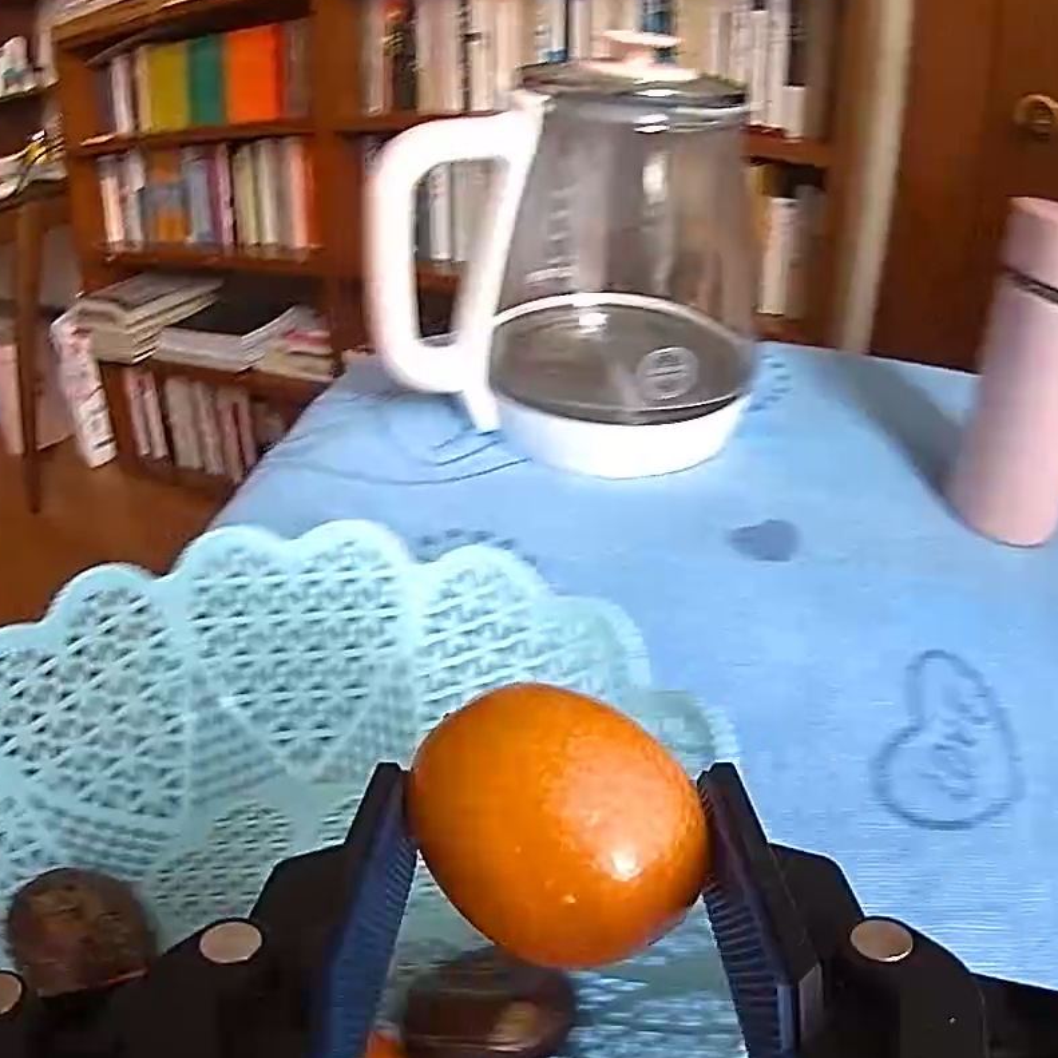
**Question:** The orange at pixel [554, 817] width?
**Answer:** That'd be about 1.6 inches.

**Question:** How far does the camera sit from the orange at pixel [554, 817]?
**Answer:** 3.9 inches or so.

